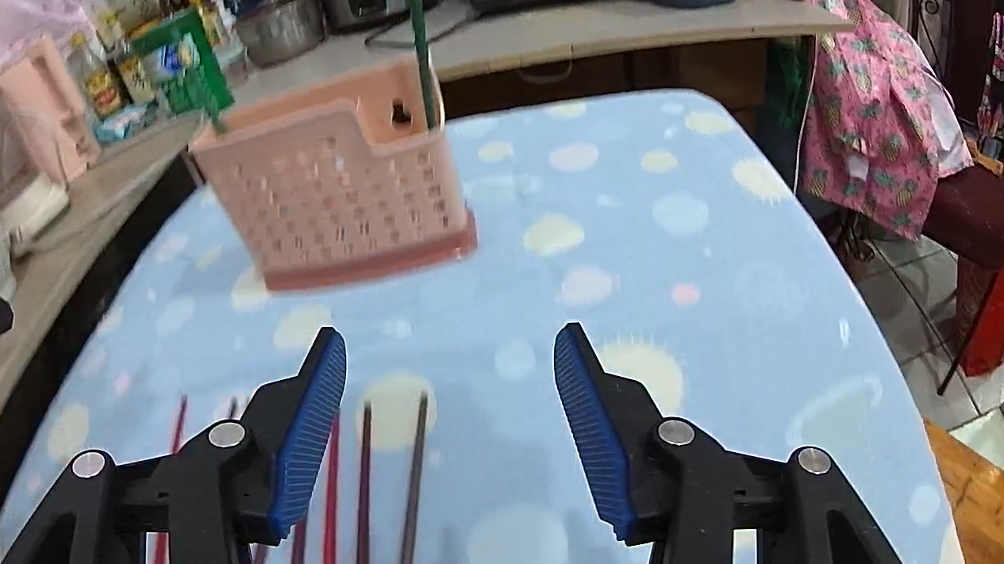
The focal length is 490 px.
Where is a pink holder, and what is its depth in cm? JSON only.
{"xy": [334, 190], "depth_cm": 34.2}
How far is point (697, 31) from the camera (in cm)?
60.3
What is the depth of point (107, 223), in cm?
48.3
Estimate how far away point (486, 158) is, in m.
0.50
